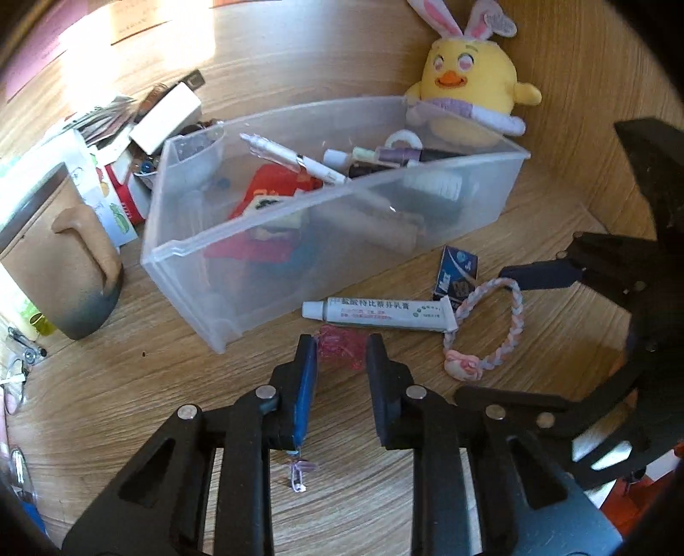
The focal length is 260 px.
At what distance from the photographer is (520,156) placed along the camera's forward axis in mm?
149

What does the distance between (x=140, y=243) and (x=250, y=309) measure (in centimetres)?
16.7

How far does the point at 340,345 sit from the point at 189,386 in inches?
3.50

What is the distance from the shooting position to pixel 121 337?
0.438 feet

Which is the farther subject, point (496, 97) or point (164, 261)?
point (496, 97)

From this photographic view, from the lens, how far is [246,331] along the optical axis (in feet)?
0.47

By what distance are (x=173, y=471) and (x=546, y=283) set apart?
0.645 ft

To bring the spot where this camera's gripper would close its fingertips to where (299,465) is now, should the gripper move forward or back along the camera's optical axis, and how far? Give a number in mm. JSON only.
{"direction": "back", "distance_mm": 36}

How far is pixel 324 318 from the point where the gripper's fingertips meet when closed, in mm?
19

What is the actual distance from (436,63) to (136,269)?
0.43 metres

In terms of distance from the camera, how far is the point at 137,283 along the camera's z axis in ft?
0.54

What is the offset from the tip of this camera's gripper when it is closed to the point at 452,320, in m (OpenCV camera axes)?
(0.062, -0.011, 0.005)

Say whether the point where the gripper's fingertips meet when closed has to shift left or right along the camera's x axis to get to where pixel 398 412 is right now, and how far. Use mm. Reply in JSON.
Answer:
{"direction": "right", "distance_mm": 18}

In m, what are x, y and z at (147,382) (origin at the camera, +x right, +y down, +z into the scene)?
(-0.117, 0.064, 0.117)

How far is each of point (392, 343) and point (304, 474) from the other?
0.08 meters

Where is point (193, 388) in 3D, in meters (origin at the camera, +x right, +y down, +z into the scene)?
(-0.082, 0.061, 0.118)

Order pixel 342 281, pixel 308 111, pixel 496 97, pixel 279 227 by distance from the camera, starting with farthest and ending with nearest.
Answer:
pixel 496 97 → pixel 308 111 → pixel 342 281 → pixel 279 227

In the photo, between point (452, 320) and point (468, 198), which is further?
point (468, 198)

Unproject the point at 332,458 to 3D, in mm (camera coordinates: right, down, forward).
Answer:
(-4, 83, 99)

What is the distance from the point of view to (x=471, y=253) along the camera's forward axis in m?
0.17

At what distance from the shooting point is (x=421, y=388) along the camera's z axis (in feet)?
0.26

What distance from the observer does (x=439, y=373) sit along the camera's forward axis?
126 millimetres

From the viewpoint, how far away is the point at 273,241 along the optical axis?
10.3cm

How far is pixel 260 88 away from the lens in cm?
25.3

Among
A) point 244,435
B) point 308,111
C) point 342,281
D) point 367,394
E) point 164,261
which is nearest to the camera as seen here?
point 244,435

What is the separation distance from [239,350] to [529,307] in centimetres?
19.0

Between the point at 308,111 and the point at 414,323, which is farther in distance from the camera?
the point at 308,111
